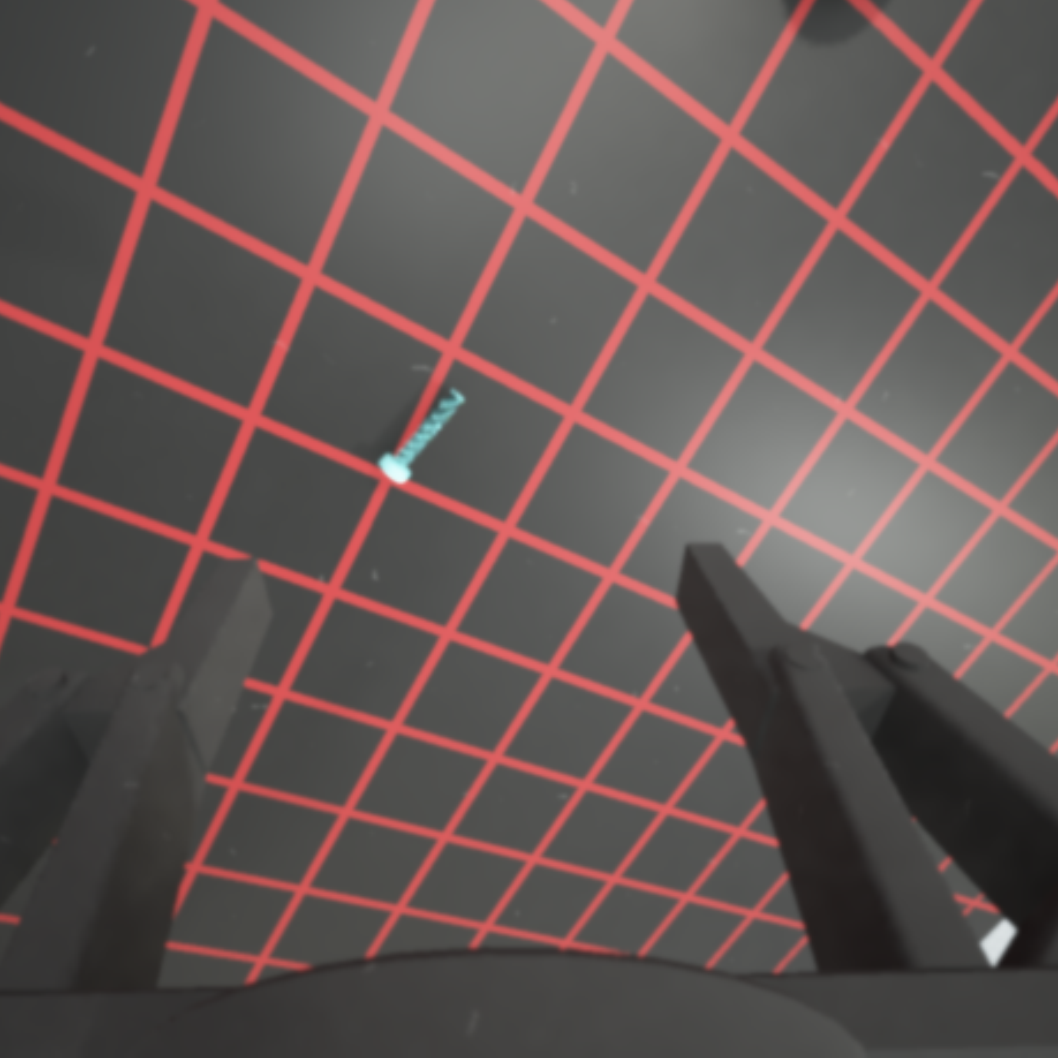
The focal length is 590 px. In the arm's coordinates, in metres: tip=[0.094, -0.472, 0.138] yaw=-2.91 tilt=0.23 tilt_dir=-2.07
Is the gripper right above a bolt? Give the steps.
Bolt: pixel (418, 441)
Where the gripper would land: (421, 440)
Offset right in the image ≈ -0.002 m
Offset up in the image ≈ 0.001 m
Image right, in the arm's axes = (cos(yaw), sin(yaw)) = (cos(-2.91), sin(-2.91)) = (-0.973, -0.230)
Image up, in the arm's axes = (-sin(yaw), cos(yaw)) = (0.230, -0.973)
Move = offset right * image right + offset up * image up = -0.002 * (-0.973, -0.230) + 0.001 * (0.230, -0.973) = (0.002, -0.001) m
Goal = tip + move = (0.094, -0.472) + (0.002, -0.001) = (0.096, -0.473) m
Length of the move = sqrt(0.002^2 + (-0.001)^2) = 0.002 m
Lined up (within 0.02 m)? 0.002 < 0.02, so yes
